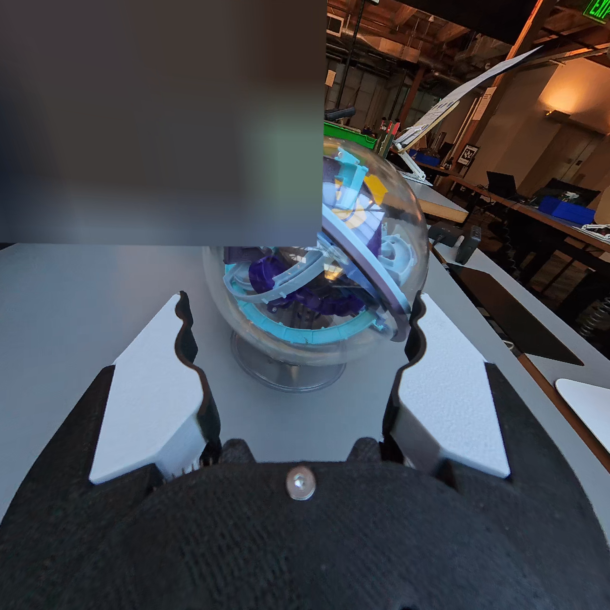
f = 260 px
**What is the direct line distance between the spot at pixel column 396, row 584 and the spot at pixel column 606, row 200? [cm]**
238.9 cm

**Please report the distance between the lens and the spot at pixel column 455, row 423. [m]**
0.065 m

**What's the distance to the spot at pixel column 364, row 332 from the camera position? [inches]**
5.7 in

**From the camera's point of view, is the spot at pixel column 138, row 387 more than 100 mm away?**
no

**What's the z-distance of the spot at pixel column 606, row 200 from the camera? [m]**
1.508 m

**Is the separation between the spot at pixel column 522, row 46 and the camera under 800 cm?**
yes

